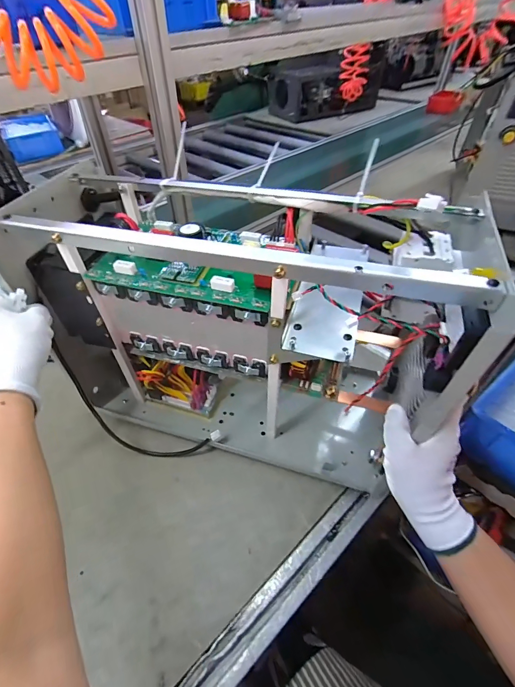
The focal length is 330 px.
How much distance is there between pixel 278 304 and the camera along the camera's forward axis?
0.291 metres

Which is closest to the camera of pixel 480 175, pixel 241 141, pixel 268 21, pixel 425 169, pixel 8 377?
pixel 8 377

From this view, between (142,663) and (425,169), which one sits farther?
(425,169)

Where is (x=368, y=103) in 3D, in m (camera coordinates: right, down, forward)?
(0.617, -1.334, 1.967)

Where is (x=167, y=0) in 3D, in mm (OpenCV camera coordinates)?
(-158, -586, 593)

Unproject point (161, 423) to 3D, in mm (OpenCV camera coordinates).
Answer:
(-151, 126, 491)

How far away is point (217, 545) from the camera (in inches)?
15.31

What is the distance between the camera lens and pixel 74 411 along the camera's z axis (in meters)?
0.497

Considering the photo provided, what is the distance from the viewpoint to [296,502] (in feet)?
1.380

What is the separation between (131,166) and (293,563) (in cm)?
171.7

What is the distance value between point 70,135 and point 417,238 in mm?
1791

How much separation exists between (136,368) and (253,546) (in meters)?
0.281

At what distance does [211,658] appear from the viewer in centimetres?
31.3

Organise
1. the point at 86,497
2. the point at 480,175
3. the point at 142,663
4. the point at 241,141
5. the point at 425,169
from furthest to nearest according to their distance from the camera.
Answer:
1. the point at 241,141
2. the point at 425,169
3. the point at 480,175
4. the point at 86,497
5. the point at 142,663

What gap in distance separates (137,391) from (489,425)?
18.72 inches

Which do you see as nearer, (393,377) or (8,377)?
(8,377)

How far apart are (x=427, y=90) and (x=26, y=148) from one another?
2.214 metres

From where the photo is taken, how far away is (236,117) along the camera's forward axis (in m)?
1.924

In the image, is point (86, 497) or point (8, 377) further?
point (86, 497)

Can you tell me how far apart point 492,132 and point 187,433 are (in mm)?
944

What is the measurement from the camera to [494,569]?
0.308 m

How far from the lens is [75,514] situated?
16.29 inches

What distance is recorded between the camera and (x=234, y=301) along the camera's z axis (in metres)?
0.307
